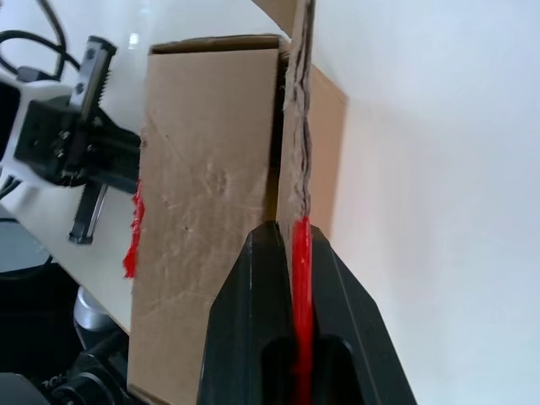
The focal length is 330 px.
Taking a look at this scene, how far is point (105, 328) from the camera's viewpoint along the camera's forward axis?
0.419m

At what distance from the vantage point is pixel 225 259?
0.107 m

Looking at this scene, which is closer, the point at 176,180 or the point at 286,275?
the point at 286,275

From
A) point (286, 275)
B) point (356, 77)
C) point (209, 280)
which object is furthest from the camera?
point (356, 77)

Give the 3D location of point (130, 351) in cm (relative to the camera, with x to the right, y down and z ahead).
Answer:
(-5.0, 5.6, 12.1)

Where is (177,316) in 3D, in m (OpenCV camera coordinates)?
(-0.030, 0.041, 0.114)

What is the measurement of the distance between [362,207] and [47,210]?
28.9 centimetres

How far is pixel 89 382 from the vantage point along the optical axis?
359 mm

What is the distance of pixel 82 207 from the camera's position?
0.210 meters

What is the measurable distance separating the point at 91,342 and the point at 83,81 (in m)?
0.362

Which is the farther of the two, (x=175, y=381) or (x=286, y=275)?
(x=175, y=381)

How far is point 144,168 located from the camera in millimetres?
117

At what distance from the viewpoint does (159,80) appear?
0.115m

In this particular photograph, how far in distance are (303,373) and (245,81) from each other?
0.082 meters

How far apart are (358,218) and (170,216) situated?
0.107 metres

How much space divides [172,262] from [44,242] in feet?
0.850

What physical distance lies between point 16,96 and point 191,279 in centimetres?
16.4

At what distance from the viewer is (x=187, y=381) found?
0.111m

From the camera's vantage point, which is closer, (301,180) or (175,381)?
(301,180)

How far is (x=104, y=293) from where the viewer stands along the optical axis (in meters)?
0.266

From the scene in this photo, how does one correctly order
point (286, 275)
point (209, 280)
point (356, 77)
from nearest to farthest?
point (286, 275)
point (209, 280)
point (356, 77)

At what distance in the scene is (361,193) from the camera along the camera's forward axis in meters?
0.181

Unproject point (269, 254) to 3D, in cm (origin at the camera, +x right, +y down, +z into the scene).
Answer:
(0.1, 1.2, 7.3)
